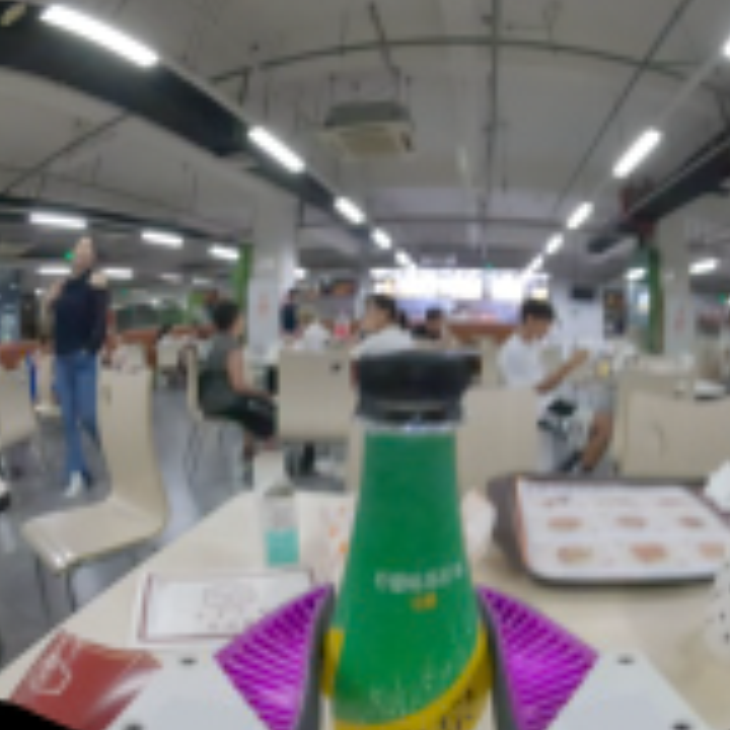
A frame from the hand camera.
[request] How far is the green bottle at column 403, row 565 from where the picture was taken? Use a full sentence.
[reply] The camera sees the green bottle at column 403, row 565 at a depth of 0.09 m.
[request] How far back from the lens is the tray at column 626, row 529? Use a full sentence.
[reply] Measured from the camera, the tray at column 626, row 529 is 0.41 m away.
[request] What is the distance between the camera and pixel column 539, row 164? Use a full sentence.
[reply] The camera sees pixel column 539, row 164 at a depth of 5.30 m.
[request] How far away does pixel column 544, row 134 sit from the point where this was shot? Use a full sentence.
[reply] Pixel column 544, row 134 lies at roughly 4.48 m from the camera.
[request] For this image, determine the depth of the white counter at column 600, row 626. Use a full sentence.
[reply] The estimated depth of the white counter at column 600, row 626 from the camera is 0.26 m.
